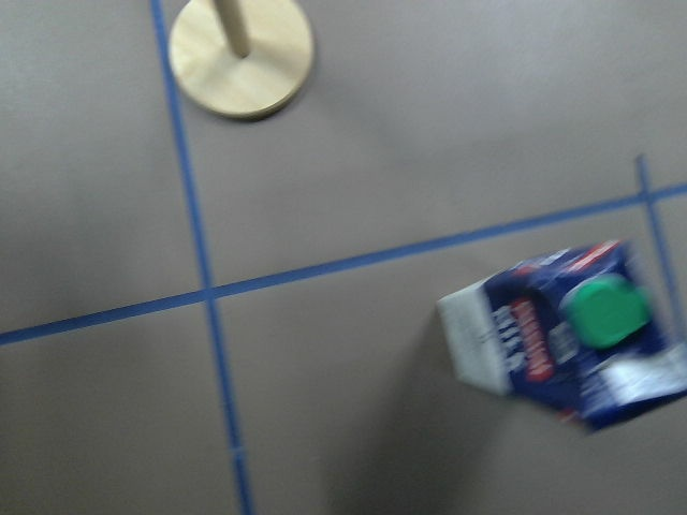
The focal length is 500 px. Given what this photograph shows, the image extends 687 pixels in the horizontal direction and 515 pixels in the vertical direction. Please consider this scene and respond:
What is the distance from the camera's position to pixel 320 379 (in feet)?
1.40

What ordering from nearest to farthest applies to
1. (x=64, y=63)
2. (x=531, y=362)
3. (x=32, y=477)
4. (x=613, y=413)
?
(x=613, y=413), (x=531, y=362), (x=32, y=477), (x=64, y=63)

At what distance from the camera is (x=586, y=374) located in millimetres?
250

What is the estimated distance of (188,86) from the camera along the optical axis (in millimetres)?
439

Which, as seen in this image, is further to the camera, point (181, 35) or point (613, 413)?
point (181, 35)

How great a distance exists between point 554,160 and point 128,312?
0.40 m

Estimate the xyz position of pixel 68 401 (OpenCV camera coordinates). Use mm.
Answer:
(-231, 119, 417)

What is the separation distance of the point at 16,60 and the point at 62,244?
0.569ft

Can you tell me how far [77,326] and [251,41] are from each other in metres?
0.29

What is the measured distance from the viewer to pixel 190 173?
440 mm

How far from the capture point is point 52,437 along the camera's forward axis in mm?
414

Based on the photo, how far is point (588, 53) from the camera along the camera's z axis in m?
0.46

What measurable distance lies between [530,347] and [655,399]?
0.222 ft

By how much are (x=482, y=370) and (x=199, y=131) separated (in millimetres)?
312

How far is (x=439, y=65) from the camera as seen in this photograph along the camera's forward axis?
0.46 meters

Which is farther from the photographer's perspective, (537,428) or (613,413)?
(537,428)

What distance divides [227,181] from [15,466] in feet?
0.97

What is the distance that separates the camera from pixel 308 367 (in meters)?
0.43

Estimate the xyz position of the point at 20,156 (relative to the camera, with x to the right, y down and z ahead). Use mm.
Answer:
(-284, -92, 437)

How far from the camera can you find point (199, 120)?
17.48 inches

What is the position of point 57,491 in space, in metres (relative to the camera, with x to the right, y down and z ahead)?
(-0.237, 0.191, 0.410)

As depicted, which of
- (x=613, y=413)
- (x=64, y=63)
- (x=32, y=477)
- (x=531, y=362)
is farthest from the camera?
(x=64, y=63)

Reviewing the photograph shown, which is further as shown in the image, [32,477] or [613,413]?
[32,477]
